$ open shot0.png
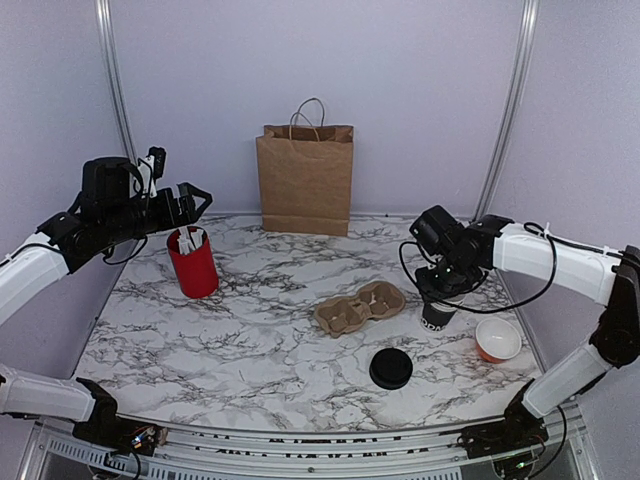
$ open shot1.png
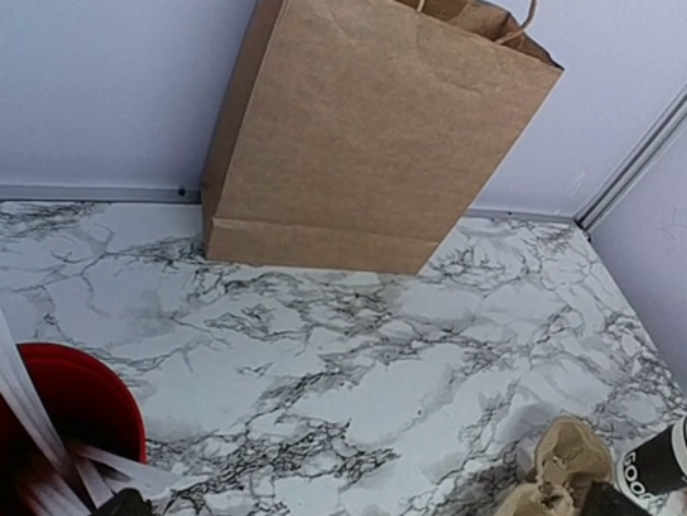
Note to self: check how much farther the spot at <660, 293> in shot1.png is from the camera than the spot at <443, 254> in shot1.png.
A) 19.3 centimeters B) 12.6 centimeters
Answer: B
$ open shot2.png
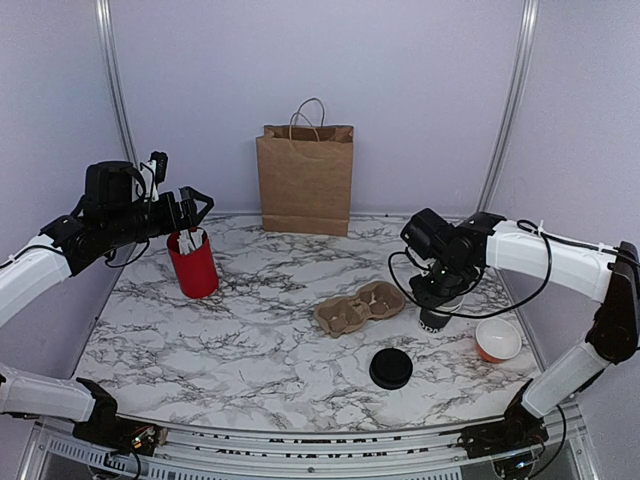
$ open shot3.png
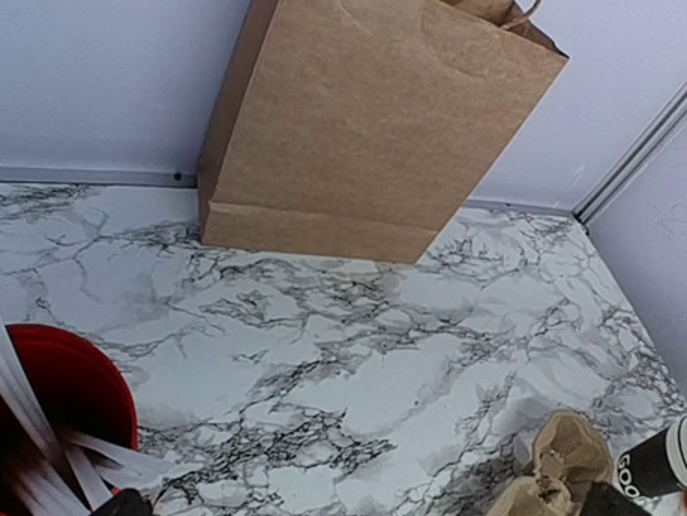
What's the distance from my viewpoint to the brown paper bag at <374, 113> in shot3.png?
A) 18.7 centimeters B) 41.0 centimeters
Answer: B
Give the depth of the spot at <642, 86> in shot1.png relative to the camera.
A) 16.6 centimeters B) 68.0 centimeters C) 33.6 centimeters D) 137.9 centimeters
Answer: B
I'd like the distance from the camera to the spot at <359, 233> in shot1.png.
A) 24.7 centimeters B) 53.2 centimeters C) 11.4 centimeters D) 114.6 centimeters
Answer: B
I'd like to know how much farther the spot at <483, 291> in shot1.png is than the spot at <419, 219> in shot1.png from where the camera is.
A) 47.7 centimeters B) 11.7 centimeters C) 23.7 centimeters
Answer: B
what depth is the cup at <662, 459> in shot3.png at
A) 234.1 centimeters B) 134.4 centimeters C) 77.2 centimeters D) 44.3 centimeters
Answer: D
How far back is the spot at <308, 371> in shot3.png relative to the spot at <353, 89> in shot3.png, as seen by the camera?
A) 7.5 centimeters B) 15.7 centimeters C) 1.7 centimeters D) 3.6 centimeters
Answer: A
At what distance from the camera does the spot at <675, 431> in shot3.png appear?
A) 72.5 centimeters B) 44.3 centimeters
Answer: B
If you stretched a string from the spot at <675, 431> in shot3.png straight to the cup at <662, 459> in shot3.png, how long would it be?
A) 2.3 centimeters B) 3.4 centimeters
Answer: B
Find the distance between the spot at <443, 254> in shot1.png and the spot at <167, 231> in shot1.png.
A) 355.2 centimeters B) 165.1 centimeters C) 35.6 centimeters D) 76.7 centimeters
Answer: C
